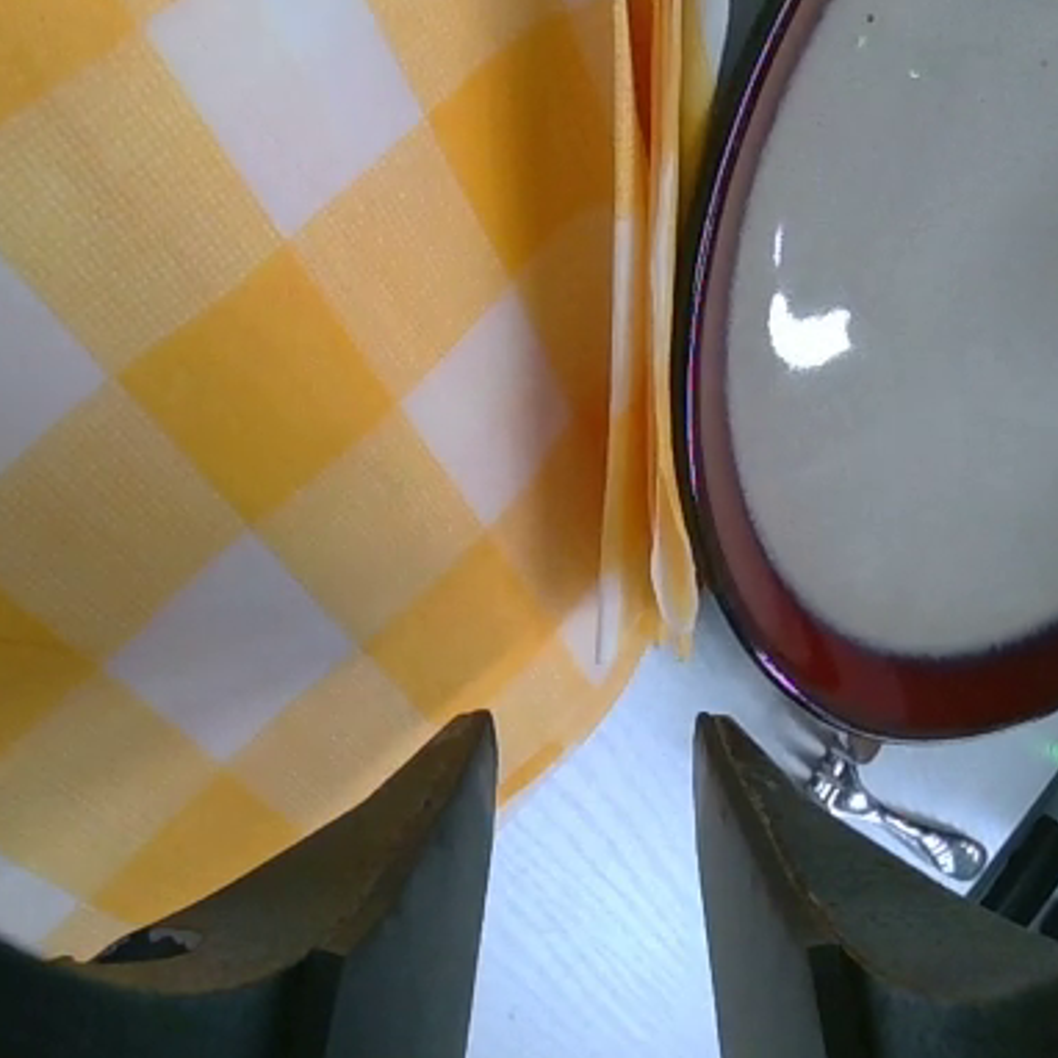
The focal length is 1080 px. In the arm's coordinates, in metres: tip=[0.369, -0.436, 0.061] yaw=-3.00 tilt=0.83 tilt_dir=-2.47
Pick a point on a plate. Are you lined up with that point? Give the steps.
Plate: pixel (1039, 314)
Going straight down, the gripper lands at: (444, 657)
Gap right in the picture ≈ 0.146 m
Gap up in the picture ≈ 0.034 m
Picture right, in the arm's axes = (cos(yaw), sin(yaw)) = (cos(-3.00), sin(-3.00)) = (-0.990, -0.141)
Picture up, in the arm's axes = (-sin(yaw), cos(yaw)) = (0.141, -0.990)
Move = gap right × picture right + gap up × picture up = 0.146 × (-0.990, -0.141) + 0.034 × (0.141, -0.990) = (-0.140, -0.054) m
Target = tip + move = (0.369, -0.436) + (-0.140, -0.054) = (0.229, -0.490) m
Length of the move = √((-0.140)² + (-0.054)²) = 0.150 m
Lined up (within 0.02 m)? 0.150 ≥ 0.02, so no
